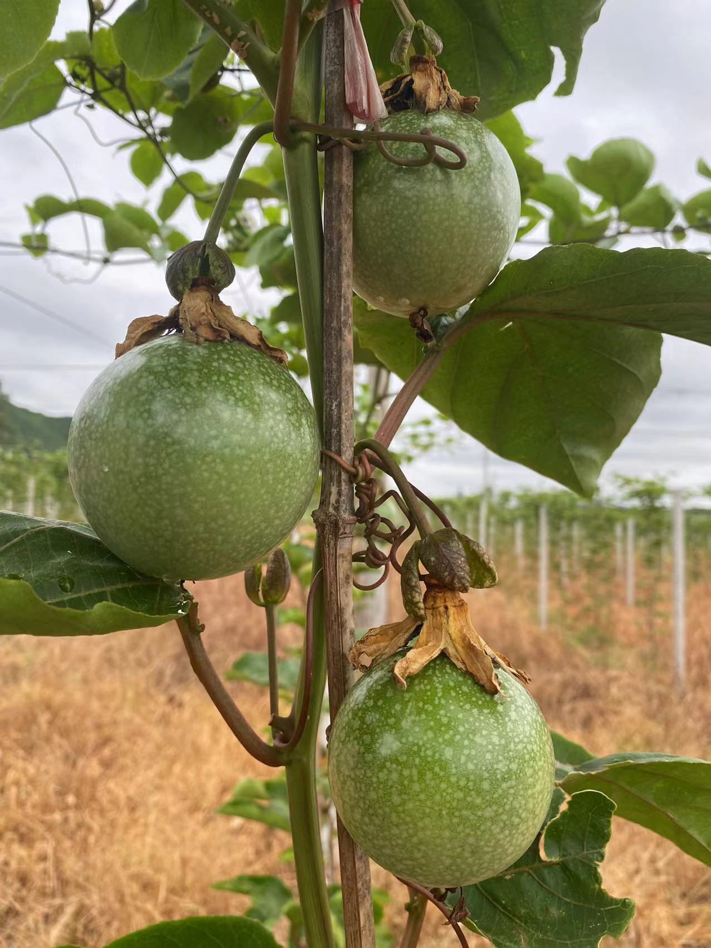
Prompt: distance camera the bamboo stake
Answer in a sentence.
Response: That's 13.4 in.

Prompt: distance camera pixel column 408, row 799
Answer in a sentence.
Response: That's 11.7 in.

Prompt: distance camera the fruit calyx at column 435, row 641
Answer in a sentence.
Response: That's 12.4 in.

